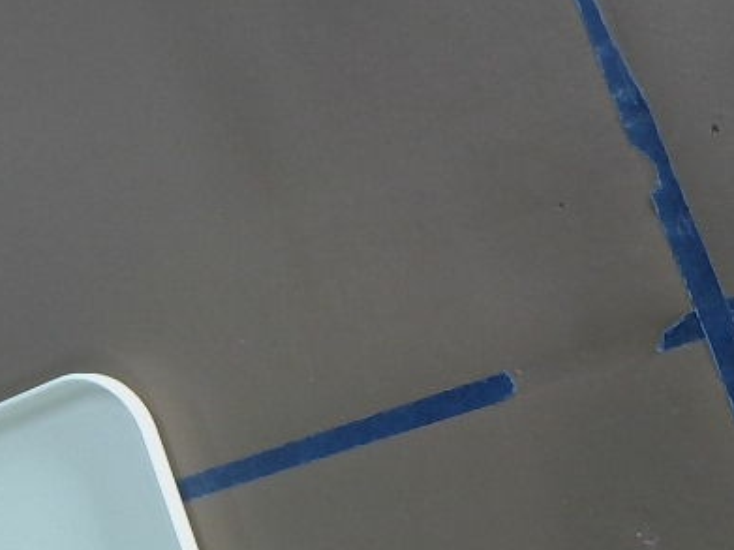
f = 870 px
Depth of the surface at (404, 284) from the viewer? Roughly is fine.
I'd say 320 mm.
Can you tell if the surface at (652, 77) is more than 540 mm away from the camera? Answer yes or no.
No
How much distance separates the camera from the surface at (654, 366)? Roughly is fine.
Its depth is about 286 mm.
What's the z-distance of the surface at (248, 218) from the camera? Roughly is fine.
The camera is 345 mm from the surface at (248, 218).
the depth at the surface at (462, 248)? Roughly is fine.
Maybe 310 mm.
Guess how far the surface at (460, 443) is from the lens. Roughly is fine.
It's about 317 mm away.
